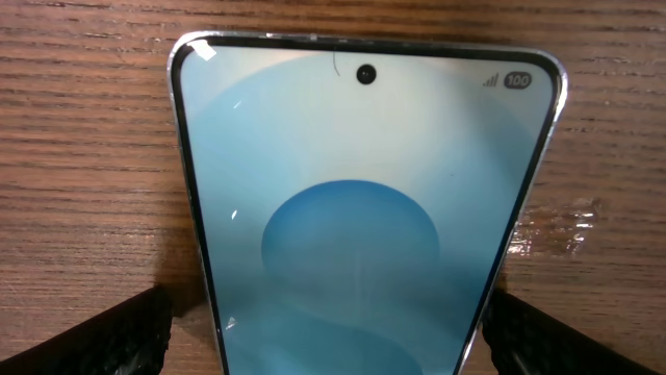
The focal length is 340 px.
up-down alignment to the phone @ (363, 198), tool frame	4 centimetres up
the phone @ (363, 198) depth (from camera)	7 centimetres
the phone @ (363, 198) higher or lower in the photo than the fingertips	higher
